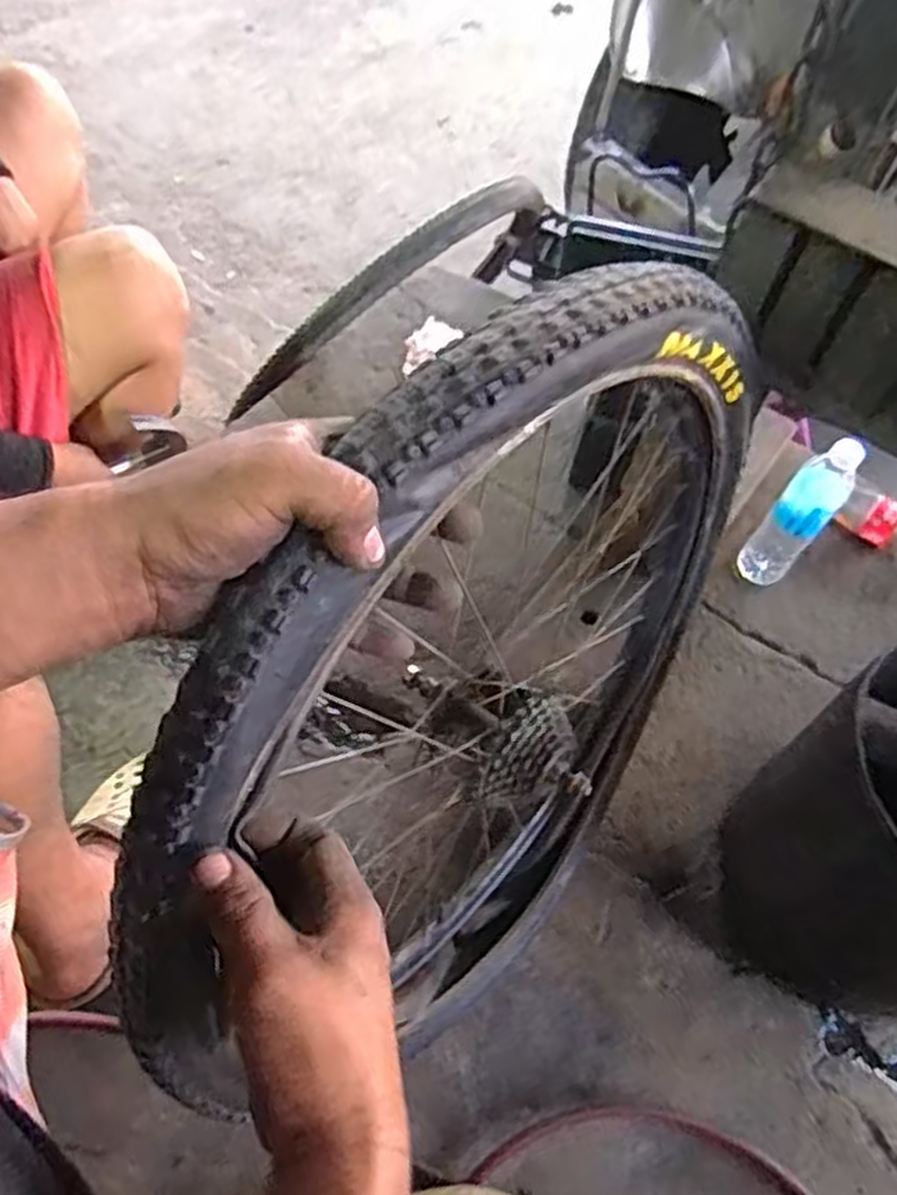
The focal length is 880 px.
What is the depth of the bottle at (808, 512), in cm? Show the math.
Endpoints: (856, 438), (745, 582)
Physical span ≈ 21.6 cm
Span in pixels = √((856 − 745)² + (582 − 438)²) = 182 px
Distance from the camera = focal length × physical span ÷ span in pixels = 880 × 21.6 ÷ 182 = 104.4 cm
